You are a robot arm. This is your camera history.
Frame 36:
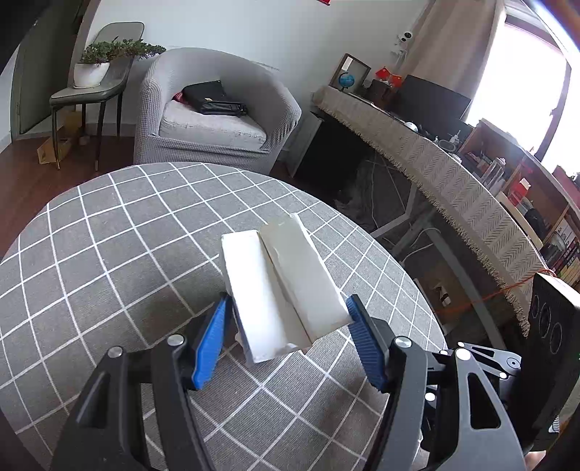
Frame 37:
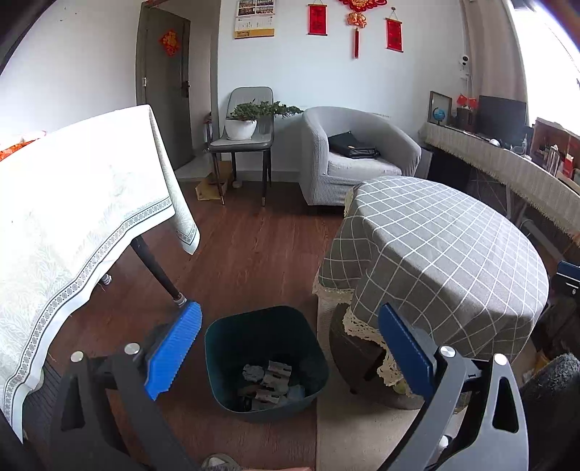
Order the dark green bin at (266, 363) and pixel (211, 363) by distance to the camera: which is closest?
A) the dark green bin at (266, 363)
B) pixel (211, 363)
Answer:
B
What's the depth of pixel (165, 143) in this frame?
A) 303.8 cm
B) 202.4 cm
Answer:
B
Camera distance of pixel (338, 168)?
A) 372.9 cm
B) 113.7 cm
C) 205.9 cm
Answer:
B
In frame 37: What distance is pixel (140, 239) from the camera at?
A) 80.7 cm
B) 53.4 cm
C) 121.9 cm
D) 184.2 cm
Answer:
B
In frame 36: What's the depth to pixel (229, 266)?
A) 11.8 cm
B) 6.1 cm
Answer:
A
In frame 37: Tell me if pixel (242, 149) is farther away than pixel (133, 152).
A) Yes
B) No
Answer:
A
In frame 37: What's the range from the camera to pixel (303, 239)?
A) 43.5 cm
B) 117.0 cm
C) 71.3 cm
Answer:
B
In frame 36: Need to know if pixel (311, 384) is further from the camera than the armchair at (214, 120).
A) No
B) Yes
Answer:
A
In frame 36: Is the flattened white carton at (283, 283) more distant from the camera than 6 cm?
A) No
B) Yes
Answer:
B
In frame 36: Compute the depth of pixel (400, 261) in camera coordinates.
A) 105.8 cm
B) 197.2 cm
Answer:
A
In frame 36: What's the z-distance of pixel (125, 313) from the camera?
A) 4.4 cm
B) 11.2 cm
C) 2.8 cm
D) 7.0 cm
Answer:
B
